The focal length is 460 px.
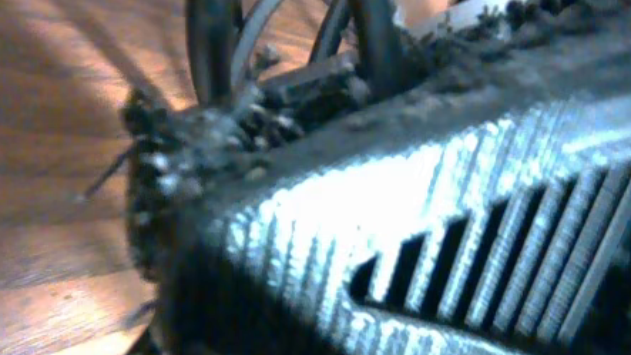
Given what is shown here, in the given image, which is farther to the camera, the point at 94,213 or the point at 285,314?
the point at 94,213

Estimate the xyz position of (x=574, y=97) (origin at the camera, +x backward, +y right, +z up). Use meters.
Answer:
(-0.041, 0.023, 0.007)

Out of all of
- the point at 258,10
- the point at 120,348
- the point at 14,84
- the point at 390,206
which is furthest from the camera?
the point at 258,10

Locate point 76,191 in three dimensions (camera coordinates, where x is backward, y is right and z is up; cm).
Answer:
(-10.5, -5.4, -0.3)

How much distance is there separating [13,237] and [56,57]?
0.129 feet

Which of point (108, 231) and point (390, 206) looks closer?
point (390, 206)

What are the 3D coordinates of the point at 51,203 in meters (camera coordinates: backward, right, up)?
(-0.101, -0.057, -0.006)

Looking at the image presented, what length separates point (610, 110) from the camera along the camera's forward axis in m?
0.04

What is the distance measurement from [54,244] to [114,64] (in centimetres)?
4.5

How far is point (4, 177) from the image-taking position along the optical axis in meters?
0.09

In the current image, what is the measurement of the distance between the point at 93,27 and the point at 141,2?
1.7cm

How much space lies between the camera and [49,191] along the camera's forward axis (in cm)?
10.0

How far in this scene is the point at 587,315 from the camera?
61 millimetres

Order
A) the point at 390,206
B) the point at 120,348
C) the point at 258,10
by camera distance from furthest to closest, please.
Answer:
the point at 258,10
the point at 120,348
the point at 390,206

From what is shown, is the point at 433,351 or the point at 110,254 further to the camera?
the point at 110,254

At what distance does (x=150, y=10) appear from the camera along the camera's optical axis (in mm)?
123

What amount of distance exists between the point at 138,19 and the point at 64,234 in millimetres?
57

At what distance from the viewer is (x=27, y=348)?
96 mm

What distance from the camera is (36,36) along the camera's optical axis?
3.86 inches

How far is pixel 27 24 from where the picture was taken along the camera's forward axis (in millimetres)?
97

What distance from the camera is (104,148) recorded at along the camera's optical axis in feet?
0.37

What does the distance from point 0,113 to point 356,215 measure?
0.09 metres

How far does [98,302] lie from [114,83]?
53 millimetres
